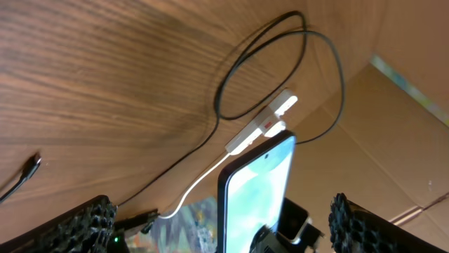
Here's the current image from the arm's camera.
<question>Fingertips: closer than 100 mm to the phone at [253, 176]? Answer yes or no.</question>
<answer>Yes</answer>
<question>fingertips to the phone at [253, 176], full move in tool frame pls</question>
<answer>20 mm to the right; 24 mm down; 51 mm forward</answer>
